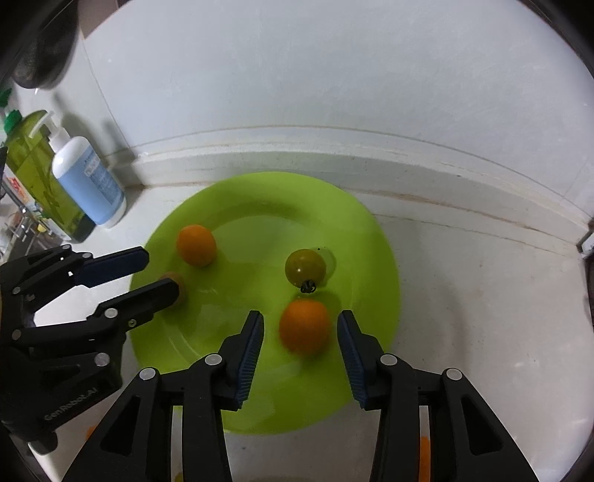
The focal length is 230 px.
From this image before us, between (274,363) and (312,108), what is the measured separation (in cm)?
20.5

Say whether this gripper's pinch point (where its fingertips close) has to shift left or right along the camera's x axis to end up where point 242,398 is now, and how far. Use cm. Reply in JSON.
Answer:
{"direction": "left", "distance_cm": 2.2}

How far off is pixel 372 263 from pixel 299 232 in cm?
6.8

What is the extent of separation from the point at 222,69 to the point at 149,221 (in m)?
0.187

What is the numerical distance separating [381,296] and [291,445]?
0.401ft

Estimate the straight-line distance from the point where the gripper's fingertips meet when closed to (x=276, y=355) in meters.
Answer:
0.040

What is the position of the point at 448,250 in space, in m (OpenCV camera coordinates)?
(0.139, -0.004, 0.183)

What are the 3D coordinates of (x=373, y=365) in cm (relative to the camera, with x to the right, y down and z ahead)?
(2.7, 4.0, 7.3)

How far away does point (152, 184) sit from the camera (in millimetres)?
260

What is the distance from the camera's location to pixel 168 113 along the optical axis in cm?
18.0

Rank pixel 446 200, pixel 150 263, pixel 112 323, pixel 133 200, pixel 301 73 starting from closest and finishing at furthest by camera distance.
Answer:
pixel 112 323 → pixel 301 73 → pixel 150 263 → pixel 446 200 → pixel 133 200

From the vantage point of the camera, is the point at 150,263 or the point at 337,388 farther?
the point at 150,263

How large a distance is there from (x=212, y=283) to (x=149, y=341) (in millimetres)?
73

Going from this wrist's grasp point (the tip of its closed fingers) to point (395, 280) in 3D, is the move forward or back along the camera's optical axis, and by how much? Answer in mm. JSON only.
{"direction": "forward", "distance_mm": 22}

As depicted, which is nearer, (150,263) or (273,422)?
(273,422)

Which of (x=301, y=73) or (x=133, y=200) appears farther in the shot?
(x=133, y=200)

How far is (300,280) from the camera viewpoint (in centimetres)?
15.4

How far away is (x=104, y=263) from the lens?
107 millimetres

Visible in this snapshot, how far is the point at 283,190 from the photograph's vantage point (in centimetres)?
20.6

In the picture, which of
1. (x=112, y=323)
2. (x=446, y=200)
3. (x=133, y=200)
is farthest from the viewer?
(x=133, y=200)

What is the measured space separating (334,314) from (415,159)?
0.515 ft

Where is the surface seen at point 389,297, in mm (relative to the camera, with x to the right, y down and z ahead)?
(61, 29, 146)

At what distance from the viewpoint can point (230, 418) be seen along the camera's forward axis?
11.3cm

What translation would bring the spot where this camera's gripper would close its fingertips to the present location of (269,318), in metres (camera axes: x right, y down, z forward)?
(-0.023, 0.009, 0.030)

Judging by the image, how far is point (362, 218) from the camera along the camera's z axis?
0.181 metres

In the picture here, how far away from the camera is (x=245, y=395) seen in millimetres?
72

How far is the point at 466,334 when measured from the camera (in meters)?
0.142
